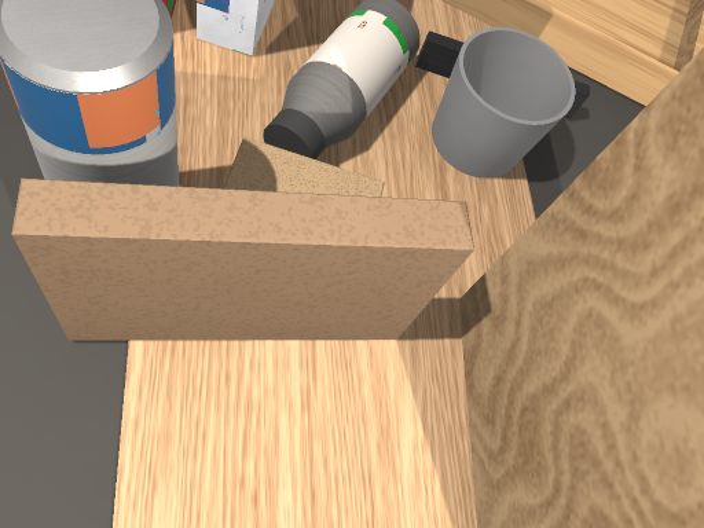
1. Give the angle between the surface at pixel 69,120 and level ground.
90 deg.
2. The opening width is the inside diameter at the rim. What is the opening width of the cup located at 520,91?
61 millimeters.
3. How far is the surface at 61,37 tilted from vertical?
90 deg.
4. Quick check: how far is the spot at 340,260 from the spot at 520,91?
208 millimeters.
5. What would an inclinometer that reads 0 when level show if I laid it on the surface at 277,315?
90 deg.
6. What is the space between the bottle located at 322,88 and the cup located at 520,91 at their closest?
27 millimeters.
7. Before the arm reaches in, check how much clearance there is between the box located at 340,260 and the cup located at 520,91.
93 millimeters.
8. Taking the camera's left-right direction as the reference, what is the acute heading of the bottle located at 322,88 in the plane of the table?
60 deg.
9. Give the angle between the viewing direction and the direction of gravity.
29 deg.
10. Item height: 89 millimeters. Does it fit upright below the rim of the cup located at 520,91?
No.
